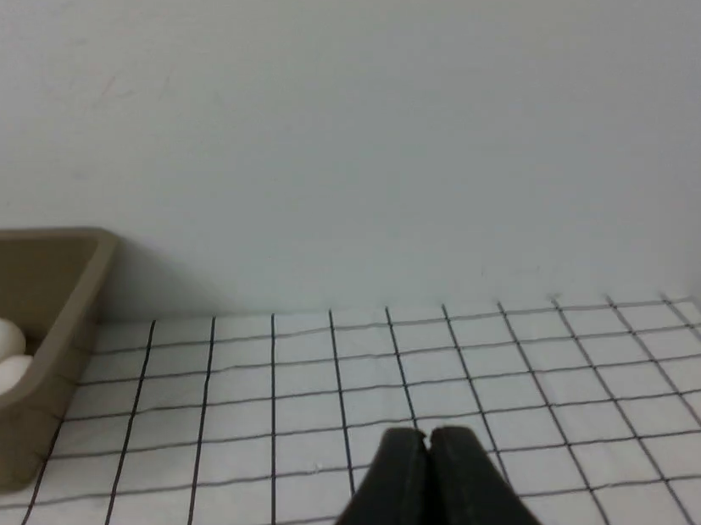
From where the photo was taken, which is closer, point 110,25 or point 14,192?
point 110,25

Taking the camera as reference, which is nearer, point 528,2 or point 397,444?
point 397,444

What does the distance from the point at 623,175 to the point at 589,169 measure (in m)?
0.03

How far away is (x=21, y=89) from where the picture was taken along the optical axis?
518mm

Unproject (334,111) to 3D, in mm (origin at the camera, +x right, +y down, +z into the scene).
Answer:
(-11, -103, 528)

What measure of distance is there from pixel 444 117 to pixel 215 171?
0.535 feet

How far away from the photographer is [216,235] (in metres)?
0.56

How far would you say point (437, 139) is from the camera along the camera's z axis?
0.54 metres

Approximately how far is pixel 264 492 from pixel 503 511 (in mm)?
329

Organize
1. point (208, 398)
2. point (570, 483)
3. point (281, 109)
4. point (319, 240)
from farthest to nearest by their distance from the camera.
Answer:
point (319, 240) > point (281, 109) > point (208, 398) > point (570, 483)

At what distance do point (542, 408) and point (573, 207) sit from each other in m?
0.19

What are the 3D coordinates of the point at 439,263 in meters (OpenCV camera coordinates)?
(0.068, 0.001, 0.582)

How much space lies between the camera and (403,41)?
1.677ft

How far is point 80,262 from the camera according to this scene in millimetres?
544

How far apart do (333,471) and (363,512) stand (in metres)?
0.33

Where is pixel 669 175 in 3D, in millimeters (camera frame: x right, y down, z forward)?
(240, -66, 568)

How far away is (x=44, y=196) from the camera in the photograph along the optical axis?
1.801 feet

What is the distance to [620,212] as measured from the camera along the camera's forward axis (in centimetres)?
57.8

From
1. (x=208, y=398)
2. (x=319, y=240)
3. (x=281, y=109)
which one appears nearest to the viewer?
(x=208, y=398)

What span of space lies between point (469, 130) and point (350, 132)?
0.275ft

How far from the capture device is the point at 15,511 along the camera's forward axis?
15.60 inches

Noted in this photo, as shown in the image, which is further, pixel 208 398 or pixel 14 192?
pixel 14 192

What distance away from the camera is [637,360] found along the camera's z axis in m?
0.49
